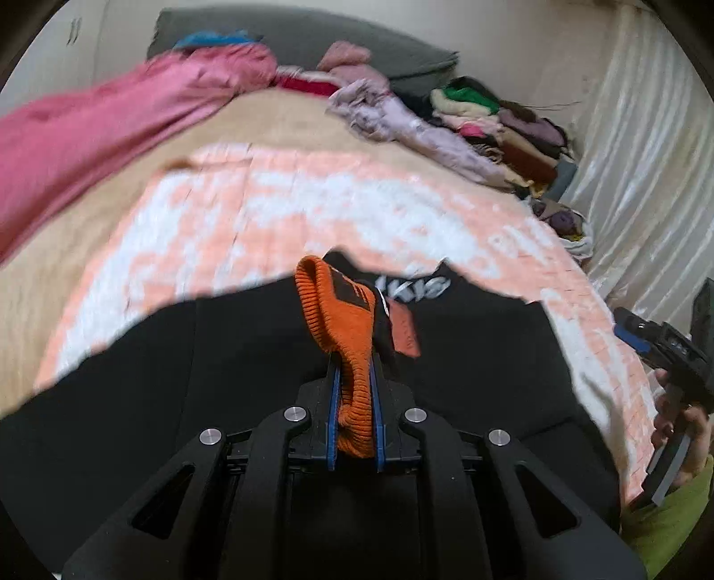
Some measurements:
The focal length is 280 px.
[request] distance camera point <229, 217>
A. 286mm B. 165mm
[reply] A. 286mm
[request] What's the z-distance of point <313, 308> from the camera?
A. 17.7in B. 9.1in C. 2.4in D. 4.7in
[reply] D. 4.7in
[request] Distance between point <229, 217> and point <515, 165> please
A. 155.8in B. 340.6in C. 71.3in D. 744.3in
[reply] C. 71.3in
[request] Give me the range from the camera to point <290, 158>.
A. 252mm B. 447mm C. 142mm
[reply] B. 447mm
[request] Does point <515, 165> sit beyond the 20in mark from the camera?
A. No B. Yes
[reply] B. Yes
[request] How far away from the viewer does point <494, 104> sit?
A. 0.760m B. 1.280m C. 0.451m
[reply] B. 1.280m
